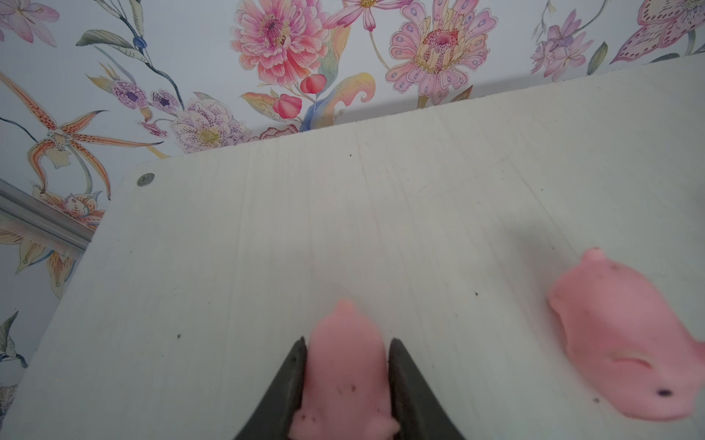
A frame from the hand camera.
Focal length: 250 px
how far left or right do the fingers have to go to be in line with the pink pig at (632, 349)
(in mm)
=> right by 86
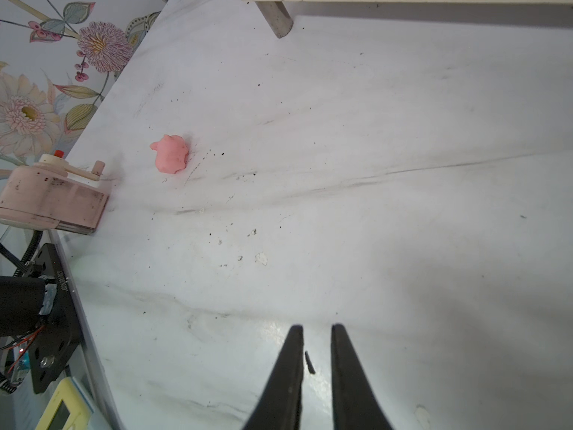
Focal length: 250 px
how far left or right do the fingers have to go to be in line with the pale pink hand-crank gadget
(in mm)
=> left by 316
